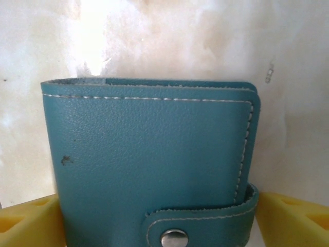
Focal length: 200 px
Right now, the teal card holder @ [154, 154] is 4 centimeters from the gripper tips.
